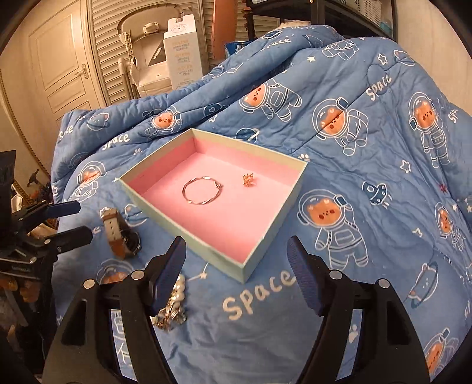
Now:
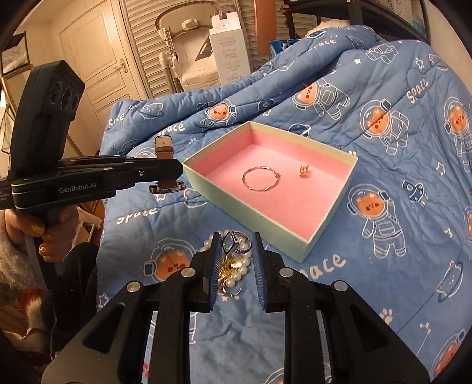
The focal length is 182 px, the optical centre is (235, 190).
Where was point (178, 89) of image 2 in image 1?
[135, 96]
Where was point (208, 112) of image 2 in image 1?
[153, 120]
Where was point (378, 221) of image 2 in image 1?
[334, 230]
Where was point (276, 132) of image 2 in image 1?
[219, 139]
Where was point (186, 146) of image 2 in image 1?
[130, 158]
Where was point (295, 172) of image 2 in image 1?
[239, 181]
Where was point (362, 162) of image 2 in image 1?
[316, 165]
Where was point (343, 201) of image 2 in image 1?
[292, 211]
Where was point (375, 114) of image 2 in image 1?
[329, 113]
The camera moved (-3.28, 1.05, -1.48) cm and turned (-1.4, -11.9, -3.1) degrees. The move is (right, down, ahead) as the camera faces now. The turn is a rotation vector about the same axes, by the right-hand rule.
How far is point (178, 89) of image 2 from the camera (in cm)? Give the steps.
In image 1: (135, 96)
Lens distortion: too large to triangulate
Estimated depth ≈ 116.0 cm
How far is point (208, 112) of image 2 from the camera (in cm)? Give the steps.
In image 1: (153, 120)
Lens distortion: too large to triangulate
Estimated depth ≈ 37.9 cm
